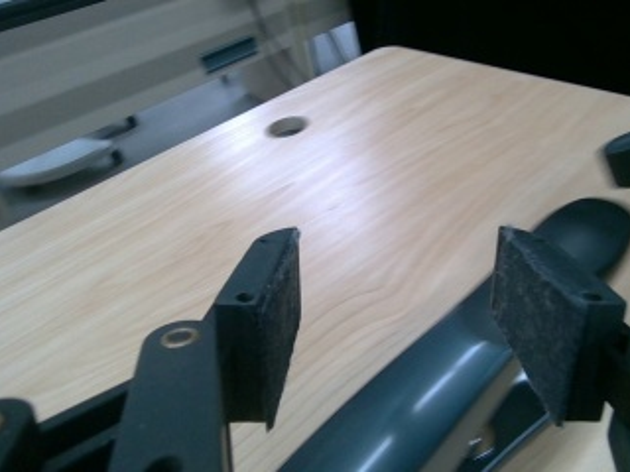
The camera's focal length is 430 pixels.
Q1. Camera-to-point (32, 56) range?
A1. about 47.6 inches

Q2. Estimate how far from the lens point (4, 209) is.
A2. about 64.8 inches

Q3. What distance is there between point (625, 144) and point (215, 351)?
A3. about 8.9 inches

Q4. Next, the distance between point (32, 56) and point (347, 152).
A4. about 46.0 inches

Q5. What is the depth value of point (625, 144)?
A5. about 7.9 inches

